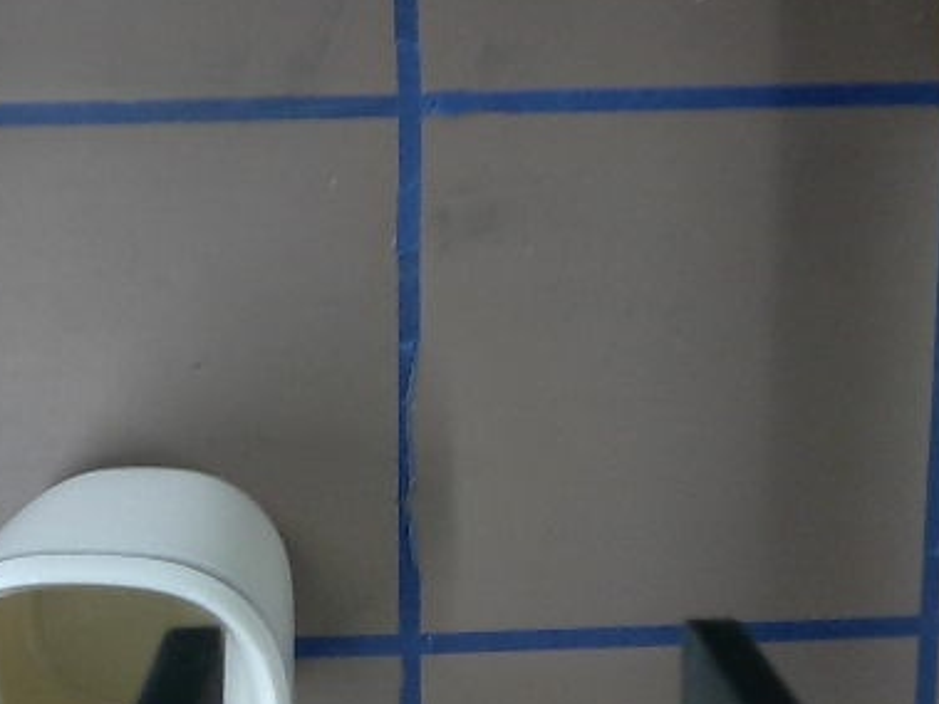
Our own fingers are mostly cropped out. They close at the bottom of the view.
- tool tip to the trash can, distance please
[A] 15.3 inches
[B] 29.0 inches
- A
